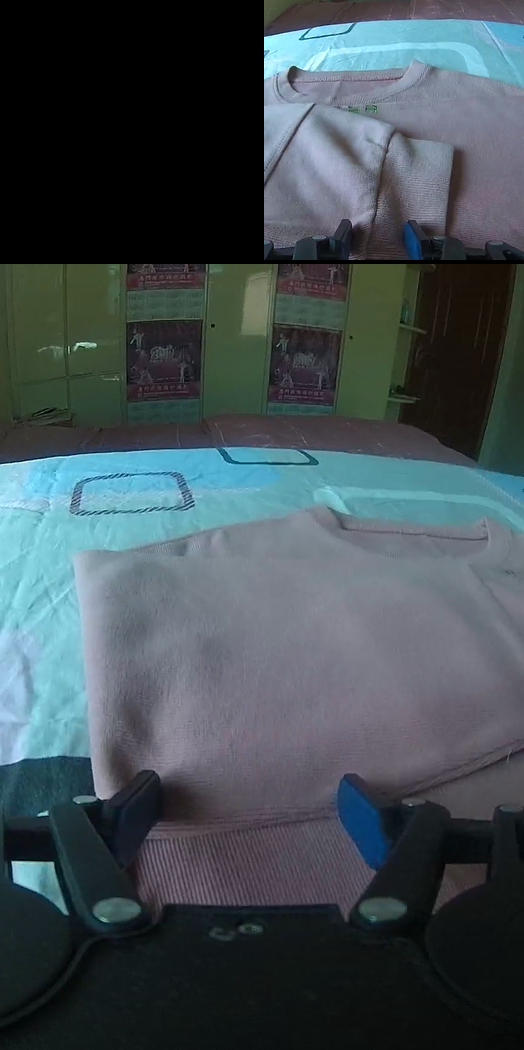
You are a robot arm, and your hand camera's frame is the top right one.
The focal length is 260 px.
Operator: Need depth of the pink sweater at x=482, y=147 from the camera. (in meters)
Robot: 0.206 meters or so.
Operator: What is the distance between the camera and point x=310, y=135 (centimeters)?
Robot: About 22.3 centimeters from the camera.
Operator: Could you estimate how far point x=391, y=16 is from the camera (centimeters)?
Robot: Point x=391, y=16 sits about 142.3 centimeters away.
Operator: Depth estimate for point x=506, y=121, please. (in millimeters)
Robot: I'd estimate 226 millimeters.
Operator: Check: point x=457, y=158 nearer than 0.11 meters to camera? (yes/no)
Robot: no
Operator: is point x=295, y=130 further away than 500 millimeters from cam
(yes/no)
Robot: no
